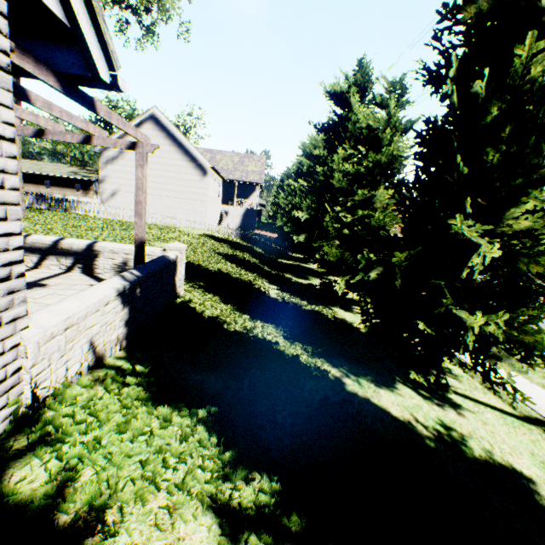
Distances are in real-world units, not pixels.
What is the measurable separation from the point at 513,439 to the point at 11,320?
769 centimetres

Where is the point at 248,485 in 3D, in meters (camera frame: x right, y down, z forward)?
(-0.22, 1.94, 2.48)

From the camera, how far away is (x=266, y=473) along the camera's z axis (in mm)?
2820

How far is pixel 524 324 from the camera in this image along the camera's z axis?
445 cm

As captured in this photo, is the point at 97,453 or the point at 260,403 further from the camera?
the point at 260,403

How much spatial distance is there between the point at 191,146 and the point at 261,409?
87.0 ft

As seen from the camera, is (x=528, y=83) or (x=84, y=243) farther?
(x=84, y=243)

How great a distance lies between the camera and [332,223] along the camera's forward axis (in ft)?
38.0

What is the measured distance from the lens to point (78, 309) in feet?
9.81

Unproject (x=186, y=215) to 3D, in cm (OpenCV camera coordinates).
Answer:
(-852, -572, 2712)

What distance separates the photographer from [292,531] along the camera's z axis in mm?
2307

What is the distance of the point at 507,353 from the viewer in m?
5.56

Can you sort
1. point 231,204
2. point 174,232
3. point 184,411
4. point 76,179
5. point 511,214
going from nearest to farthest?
point 184,411, point 511,214, point 174,232, point 231,204, point 76,179

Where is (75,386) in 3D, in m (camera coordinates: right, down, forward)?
(-2.20, 1.27, 3.04)

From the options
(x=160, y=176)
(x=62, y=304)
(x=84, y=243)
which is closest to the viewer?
(x=62, y=304)

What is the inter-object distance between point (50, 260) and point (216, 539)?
750 cm

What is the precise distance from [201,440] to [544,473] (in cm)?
562

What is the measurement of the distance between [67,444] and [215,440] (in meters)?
1.27

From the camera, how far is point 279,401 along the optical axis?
14.0 feet

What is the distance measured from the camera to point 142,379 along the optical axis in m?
3.04

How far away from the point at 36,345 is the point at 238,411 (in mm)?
2376

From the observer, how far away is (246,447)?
3094 millimetres

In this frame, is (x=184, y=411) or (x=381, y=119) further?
(x=381, y=119)
